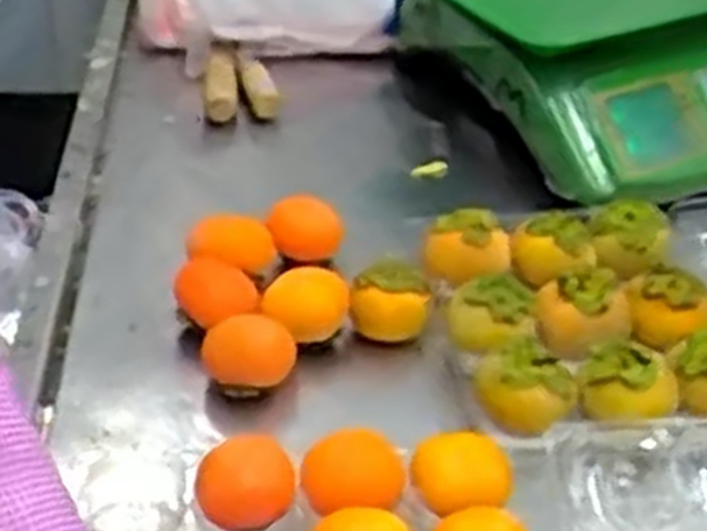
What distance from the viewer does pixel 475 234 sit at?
0.741m

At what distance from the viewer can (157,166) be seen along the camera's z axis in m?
0.894

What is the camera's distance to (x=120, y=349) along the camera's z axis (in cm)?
70.6

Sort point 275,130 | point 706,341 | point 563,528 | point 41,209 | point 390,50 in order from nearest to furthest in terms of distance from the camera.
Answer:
1. point 563,528
2. point 706,341
3. point 41,209
4. point 275,130
5. point 390,50

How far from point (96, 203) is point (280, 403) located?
24.3 centimetres

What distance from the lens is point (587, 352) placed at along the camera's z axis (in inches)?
26.06

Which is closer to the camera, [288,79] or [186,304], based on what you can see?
[186,304]

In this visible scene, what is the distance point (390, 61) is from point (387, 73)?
0.011 meters

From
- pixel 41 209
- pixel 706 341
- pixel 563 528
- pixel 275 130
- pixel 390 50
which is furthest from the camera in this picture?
pixel 390 50

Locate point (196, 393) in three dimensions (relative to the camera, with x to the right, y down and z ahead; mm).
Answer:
(-91, 74, 681)

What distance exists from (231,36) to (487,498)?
54.7cm

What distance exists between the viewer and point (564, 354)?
0.675 metres

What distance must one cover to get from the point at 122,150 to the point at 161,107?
10.8 cm

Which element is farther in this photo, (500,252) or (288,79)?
(288,79)

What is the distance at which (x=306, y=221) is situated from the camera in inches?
30.06

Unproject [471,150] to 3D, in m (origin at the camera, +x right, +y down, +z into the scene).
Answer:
(0.100, -0.098, 1.012)

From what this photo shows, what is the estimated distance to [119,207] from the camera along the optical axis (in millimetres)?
828

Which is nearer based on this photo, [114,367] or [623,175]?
[114,367]

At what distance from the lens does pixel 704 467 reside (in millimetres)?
579

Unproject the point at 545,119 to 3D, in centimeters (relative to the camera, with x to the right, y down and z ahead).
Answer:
(13.9, -10.6, 86.1)

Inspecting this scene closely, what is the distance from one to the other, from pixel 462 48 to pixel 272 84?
154 millimetres

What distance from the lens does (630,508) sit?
556 millimetres

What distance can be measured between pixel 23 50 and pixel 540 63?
66.5 cm
